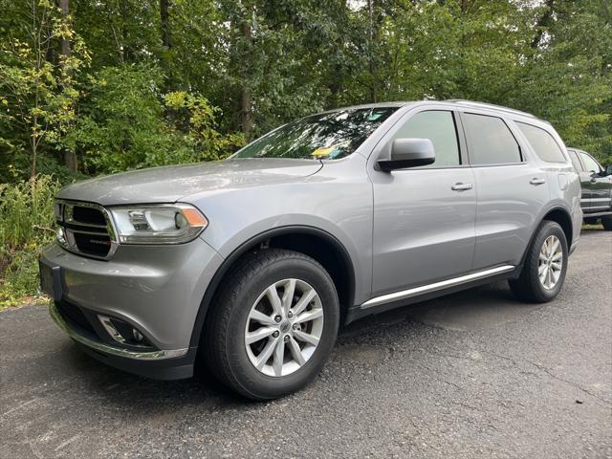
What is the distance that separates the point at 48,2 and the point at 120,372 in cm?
546

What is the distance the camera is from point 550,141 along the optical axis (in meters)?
4.60

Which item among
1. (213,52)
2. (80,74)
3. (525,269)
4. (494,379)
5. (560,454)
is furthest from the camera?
(213,52)

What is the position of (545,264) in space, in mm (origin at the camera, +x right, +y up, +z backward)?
(2242, -327, -4238)

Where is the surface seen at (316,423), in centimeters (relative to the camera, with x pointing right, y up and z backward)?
(5, -95, -222)

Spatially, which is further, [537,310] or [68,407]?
[537,310]

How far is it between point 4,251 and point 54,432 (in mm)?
3392

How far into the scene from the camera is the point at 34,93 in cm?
589

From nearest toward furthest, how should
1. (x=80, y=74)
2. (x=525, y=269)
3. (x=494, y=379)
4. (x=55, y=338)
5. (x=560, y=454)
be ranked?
(x=560, y=454) < (x=494, y=379) < (x=55, y=338) < (x=525, y=269) < (x=80, y=74)

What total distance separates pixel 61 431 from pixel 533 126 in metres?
4.53

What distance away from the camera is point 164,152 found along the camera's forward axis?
6.46 metres

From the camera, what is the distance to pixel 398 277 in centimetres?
292

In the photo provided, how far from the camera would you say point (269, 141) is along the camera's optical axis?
12.2ft

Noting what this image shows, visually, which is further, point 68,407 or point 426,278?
point 426,278

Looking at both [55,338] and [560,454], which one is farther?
[55,338]

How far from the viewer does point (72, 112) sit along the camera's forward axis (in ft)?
19.7

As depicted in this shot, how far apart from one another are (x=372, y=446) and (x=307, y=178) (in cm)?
139

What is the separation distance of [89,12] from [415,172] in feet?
29.7

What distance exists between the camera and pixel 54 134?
5957 millimetres

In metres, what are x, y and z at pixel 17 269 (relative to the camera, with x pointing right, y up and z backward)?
(-2.96, -0.41, -4.65)

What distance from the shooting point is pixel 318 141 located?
321 centimetres

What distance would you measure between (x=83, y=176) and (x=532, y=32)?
13.1 meters

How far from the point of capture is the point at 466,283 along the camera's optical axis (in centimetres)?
347
